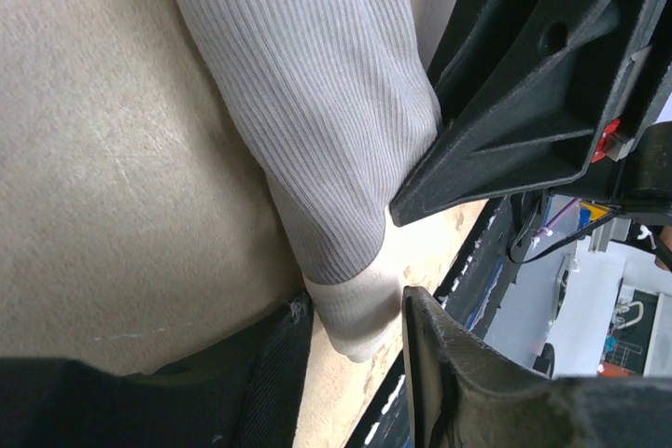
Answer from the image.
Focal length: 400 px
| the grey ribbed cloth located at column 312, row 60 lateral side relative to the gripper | left |
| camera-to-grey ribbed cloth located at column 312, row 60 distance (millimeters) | 99 |
